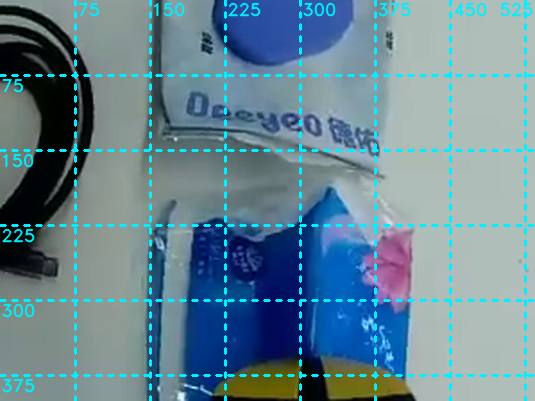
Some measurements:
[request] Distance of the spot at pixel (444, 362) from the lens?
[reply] 171mm
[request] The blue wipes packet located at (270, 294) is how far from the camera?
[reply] 122mm
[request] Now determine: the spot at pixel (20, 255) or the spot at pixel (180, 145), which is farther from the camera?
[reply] the spot at pixel (180, 145)
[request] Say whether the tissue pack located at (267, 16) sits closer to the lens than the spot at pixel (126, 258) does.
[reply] no
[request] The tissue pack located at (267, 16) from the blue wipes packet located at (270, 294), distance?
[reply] 131mm
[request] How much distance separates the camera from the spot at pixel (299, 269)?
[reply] 118mm
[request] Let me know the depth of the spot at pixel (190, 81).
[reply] 152mm
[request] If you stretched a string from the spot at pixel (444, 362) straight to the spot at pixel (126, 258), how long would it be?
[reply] 163mm
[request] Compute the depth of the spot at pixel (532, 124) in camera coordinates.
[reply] 242mm
